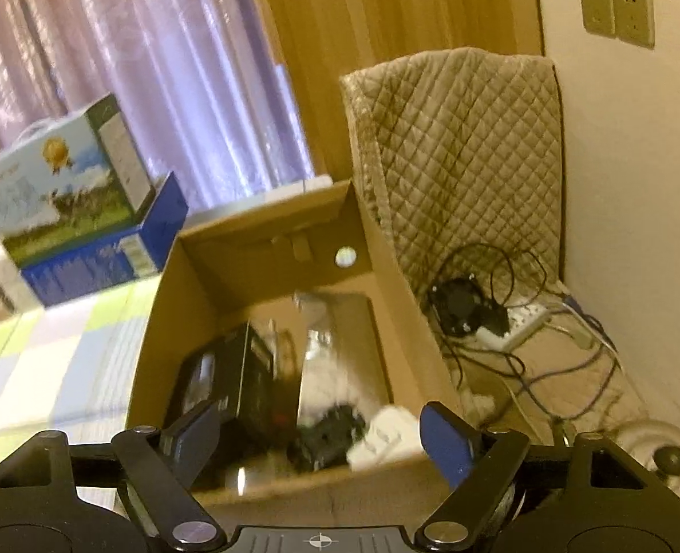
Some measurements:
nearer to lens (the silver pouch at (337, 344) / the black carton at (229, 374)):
The black carton
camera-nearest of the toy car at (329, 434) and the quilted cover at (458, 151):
The toy car
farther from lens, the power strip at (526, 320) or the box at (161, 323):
The power strip
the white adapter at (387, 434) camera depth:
12.0 inches
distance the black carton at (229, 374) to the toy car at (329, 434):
3.7 inches
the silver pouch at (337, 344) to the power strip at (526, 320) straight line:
22.2 inches
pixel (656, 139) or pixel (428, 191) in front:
Pixel (656, 139)
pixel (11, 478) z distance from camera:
2.2 inches
